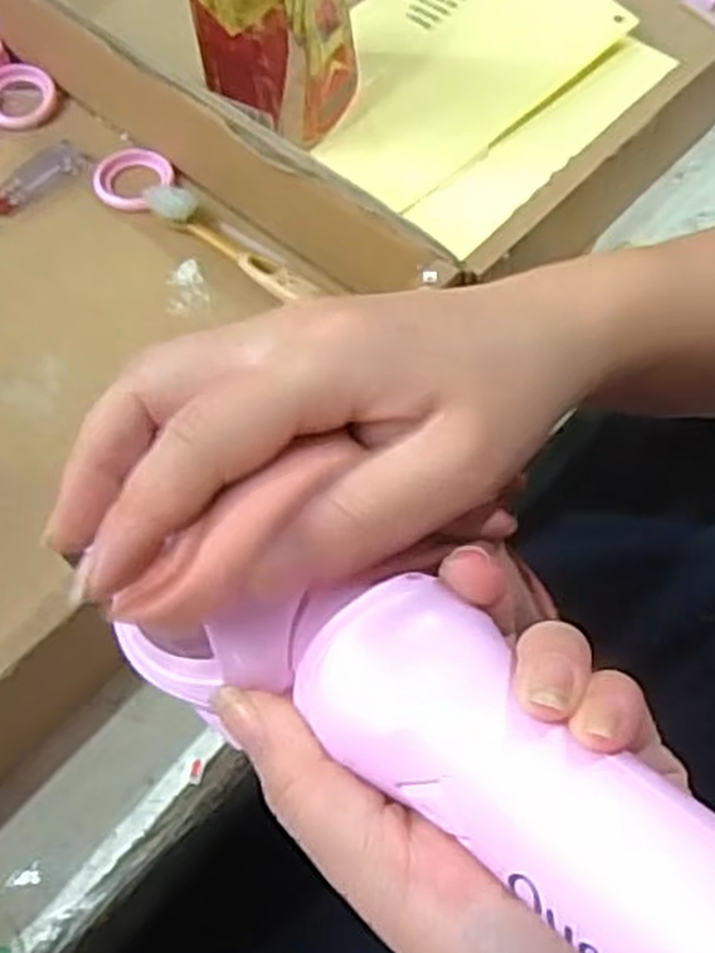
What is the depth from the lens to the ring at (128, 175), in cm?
45.1
